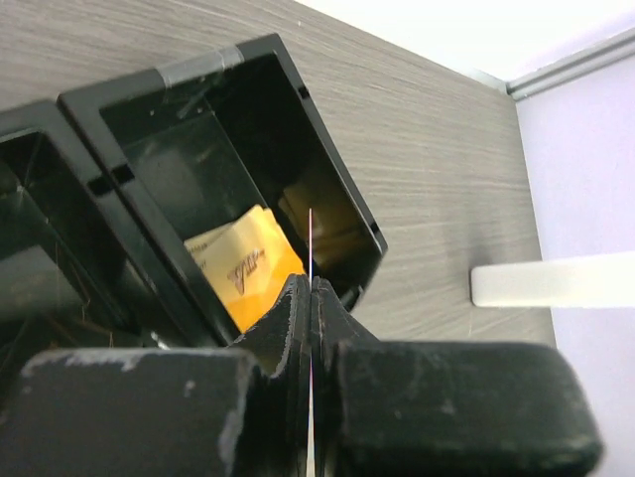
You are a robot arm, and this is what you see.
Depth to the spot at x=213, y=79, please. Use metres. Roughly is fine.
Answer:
0.19 m
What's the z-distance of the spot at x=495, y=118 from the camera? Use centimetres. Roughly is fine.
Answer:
57 cm
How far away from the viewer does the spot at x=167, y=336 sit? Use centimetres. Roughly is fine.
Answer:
18 cm
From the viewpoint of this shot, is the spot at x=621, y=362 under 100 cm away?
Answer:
yes
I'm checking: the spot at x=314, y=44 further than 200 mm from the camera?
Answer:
yes
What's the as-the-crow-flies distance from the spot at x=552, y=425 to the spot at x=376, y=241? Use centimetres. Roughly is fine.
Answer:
21 cm
